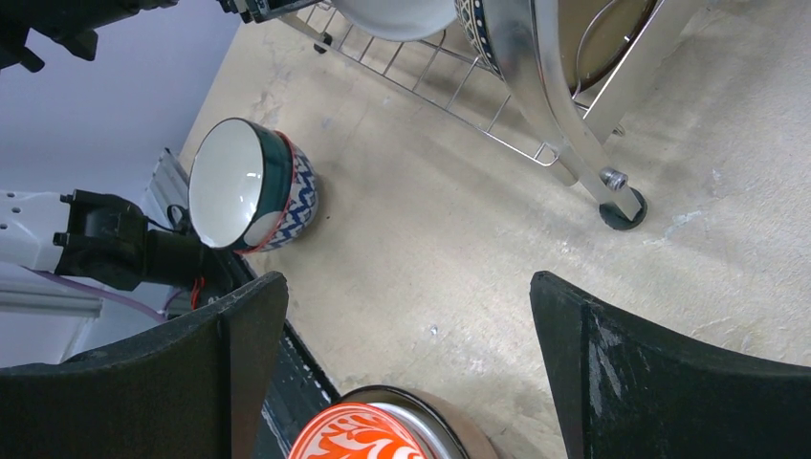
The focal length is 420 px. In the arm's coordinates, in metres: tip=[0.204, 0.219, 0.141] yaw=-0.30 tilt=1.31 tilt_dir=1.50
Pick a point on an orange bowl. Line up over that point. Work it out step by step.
Orange bowl: at (353, 430)
Spot straight below the gripper: (552, 317)
Offset right in the picture ≈ -0.085 m
Offset up in the picture ≈ -0.061 m
Picture right, in the arm's axes = (cos(yaw), sin(yaw)) = (cos(-0.30), sin(-0.30)) = (0.955, -0.296)
Picture up, in the arm's axes = (-sin(yaw), cos(yaw)) = (0.296, 0.955)
Move = offset right · picture right + offset up · picture up = -0.085 · (0.955, -0.296) + (-0.061) · (0.296, 0.955) = (-0.099, -0.033) m
Goal = tip + move = (0.204, 0.219) + (-0.099, -0.033) = (0.105, 0.186) m
Distance to move = √((-0.099)² + (-0.033)²) = 0.104 m
Lined up before moving (within 0.02 m)? 0.104 ≥ 0.02, so no
